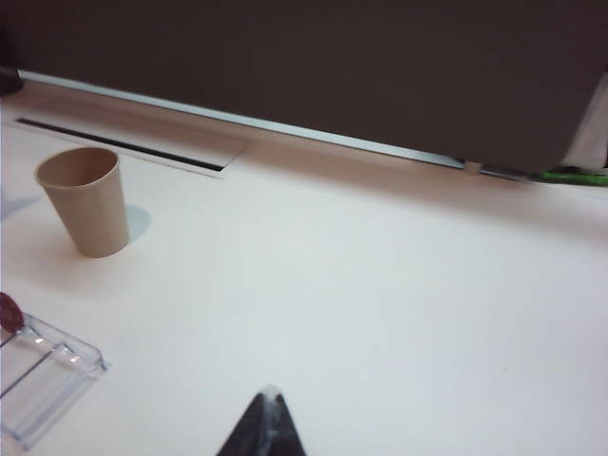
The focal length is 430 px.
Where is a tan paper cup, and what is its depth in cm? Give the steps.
Location: (96, 203)
Edge pixels: (75, 149), (88, 257)
Span in the image = √((88 − 75)² + (257 − 149)²) = 109 px
Real span ≈ 11.1 cm
Depth = focal length × real span / span in the image = 430 × 11.1 / 109 = 43.8 cm
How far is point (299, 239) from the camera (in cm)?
47.9
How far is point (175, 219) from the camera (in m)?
0.50
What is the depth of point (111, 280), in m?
0.42
